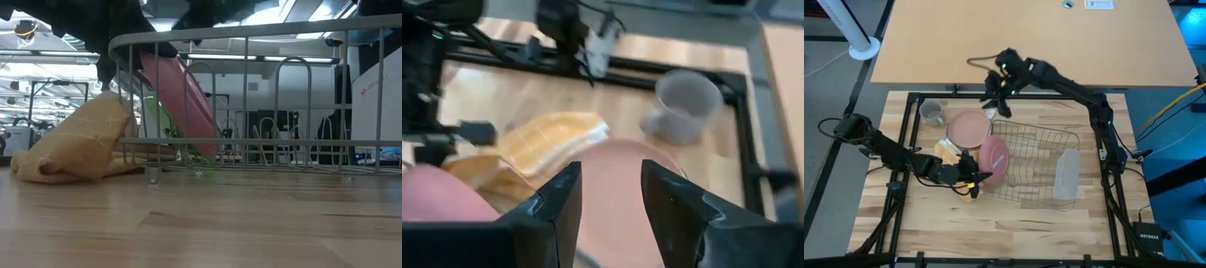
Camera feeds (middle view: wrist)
Checking: how far is the pink bowl located at 608,179 from my camera right now?
1: 7 in
2: 34 in
3: 16 in
4: 73 in
3
End effector frame, image vertical: up or down toward the pink bowl located at 608,179?
1: up
2: down
2
